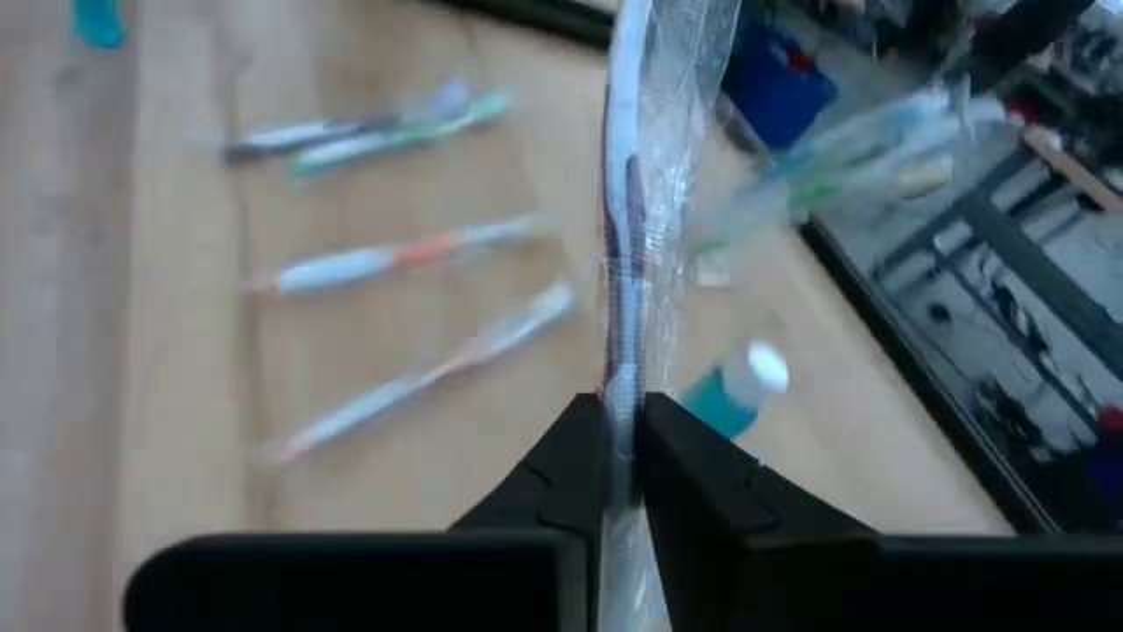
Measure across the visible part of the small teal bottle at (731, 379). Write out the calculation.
True size ~ 2.9 cm
Edges: (716, 363), (759, 407)
Size in the image = sqrt((759 - 716)**2 + (407 - 363)**2) = 62 px
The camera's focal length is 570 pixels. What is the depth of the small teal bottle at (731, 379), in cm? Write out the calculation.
Depth = focal length * true size / size in the image = 570 * 2.9 / 62 = 26.7 cm
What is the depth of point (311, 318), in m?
0.270
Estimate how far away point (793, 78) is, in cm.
276.3
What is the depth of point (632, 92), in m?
0.104
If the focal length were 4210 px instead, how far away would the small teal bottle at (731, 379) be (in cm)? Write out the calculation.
Depth = focal length * true size / size in the image = 4210 * 2.9 / 62 = 196.9 cm
